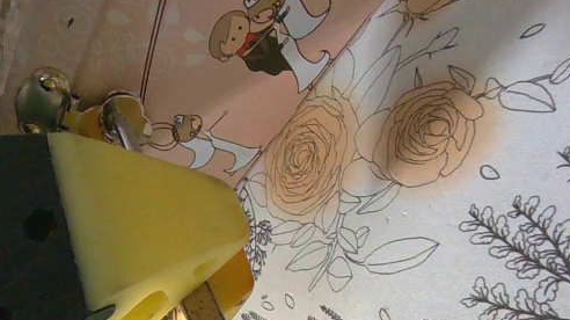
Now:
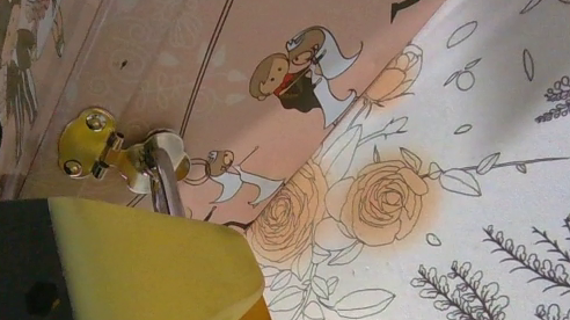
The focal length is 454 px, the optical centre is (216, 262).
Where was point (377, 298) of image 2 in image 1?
[416, 248]
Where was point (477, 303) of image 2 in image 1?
[548, 246]
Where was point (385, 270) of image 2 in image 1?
[426, 215]
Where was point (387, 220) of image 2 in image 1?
[430, 155]
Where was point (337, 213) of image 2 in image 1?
[369, 153]
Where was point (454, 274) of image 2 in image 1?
[517, 212]
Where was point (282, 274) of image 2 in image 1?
[304, 228]
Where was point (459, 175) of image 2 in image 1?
[526, 89]
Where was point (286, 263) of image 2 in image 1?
[309, 216]
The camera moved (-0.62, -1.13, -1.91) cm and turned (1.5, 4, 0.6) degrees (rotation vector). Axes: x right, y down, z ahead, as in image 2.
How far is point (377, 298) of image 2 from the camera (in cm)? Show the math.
Same point in image 1: (416, 248)
Lens distortion: small
With the camera's turn undone = (416, 248) rotated by (-1.5, -4, -0.6) degrees = (379, 258)
Disparity in y = 258 - 298 = -40 px
Pixels from centre = 258 - 262 = -4 px
Depth = (focal length * move down - pixels from centre * move ahead) / disparity = (454 * (-1.13) - (-4) * (-1.91)) / (-40) = (-513.02 - 7.64) / (-40) = -520.66 / (-40) = 13.0 cm
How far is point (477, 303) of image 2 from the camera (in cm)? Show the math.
Same point in image 1: (548, 246)
Lens distortion: small
With the camera's turn undone = (548, 246) rotated by (-1.5, -4, -0.6) degrees = (501, 255)
Disparity in y = 255 - 303 = -48 px
Pixels from centre = 255 - 262 = -7 px
Depth = (focal length * move down - pixels from centre * move ahead) / disparity = (454 * (-1.13) - (-7) * (-1.91)) / (-48) = (-513.02 - 13.37) / (-48) = -526.39 / (-48) = 11.0 cm
